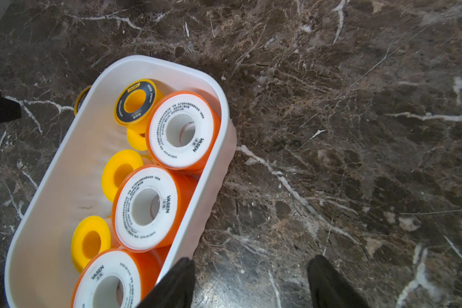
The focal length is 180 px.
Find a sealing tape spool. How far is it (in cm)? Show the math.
Location: (184, 121)
Edges: (169, 169), (194, 93)
Size in pixels = sqrt((194 - 169)**2 + (169 - 93)**2) = 80 px
Physical size ~ 7.2 cm
Depth = focal length * physical size / size in pixels = 180 * 7.2 / 80 = 16.2 cm
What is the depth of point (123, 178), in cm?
21.7
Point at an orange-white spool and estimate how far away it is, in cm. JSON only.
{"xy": [155, 192], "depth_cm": 17.2}
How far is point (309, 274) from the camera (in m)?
0.10
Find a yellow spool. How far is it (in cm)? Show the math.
Location: (142, 94)
Edges: (125, 126), (149, 79)
Size in pixels = sqrt((149 - 125)**2 + (126 - 79)**2) = 53 px
Physical size ~ 5.6 cm
Depth = focal length * physical size / size in pixels = 180 * 5.6 / 53 = 19.0 cm
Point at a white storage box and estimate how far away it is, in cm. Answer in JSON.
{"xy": [41, 276], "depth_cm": 18.2}
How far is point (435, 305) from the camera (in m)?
0.15
